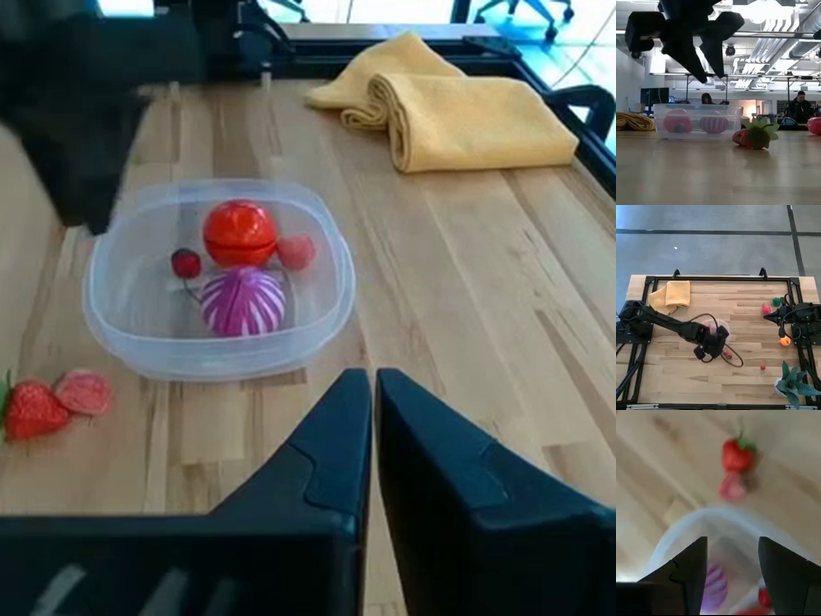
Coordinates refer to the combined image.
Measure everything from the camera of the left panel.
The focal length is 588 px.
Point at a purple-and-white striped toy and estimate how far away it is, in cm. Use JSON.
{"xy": [244, 300], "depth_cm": 38.8}
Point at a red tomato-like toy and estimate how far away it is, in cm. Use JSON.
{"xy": [243, 232], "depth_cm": 42.3}
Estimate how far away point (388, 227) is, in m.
0.509
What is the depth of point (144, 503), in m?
0.316
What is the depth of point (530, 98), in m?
0.631
